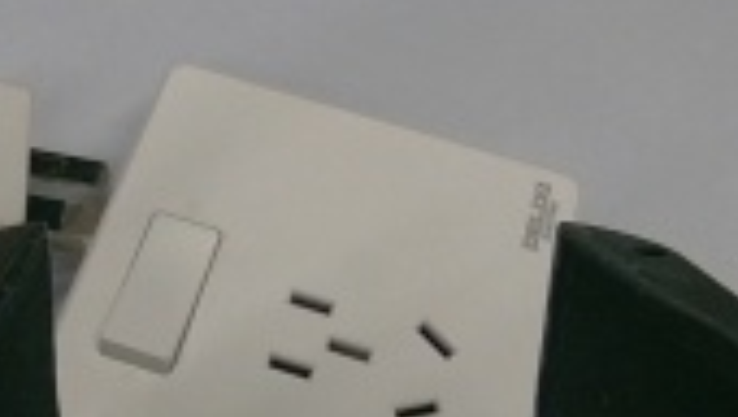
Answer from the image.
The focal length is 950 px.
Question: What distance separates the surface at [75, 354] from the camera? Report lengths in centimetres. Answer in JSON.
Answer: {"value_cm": 15.9}

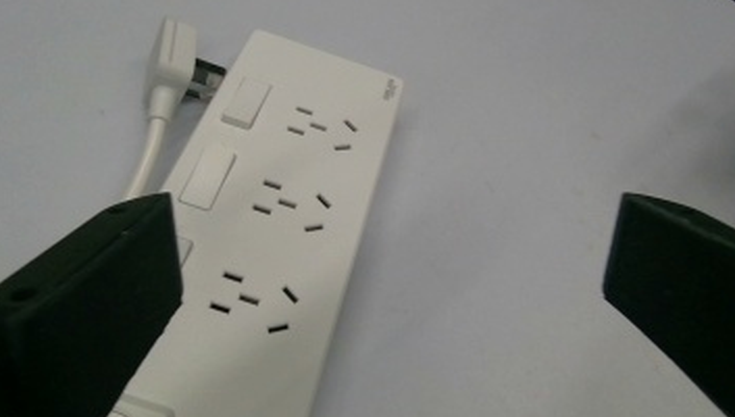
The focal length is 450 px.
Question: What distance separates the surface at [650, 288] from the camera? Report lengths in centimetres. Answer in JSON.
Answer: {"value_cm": 8.4}

